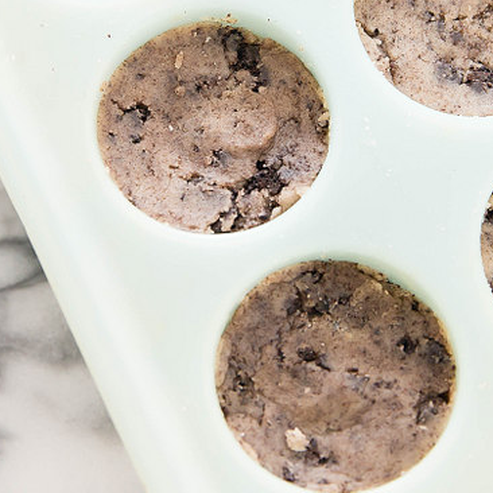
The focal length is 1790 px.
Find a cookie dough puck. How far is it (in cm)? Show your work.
Location: (334, 377)
Edges: (229, 323), (442, 429)
Size in pixels = √((442 − 229)² + (429 − 323)²) = 238 px
Real size ≈ 4.1 cm
Depth = focal length × real size ÷ size in pixels = 1790 × 4.1 ÷ 238 = 30.8 cm
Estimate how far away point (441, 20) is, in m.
0.324
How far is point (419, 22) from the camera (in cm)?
32.3
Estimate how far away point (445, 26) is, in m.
0.323
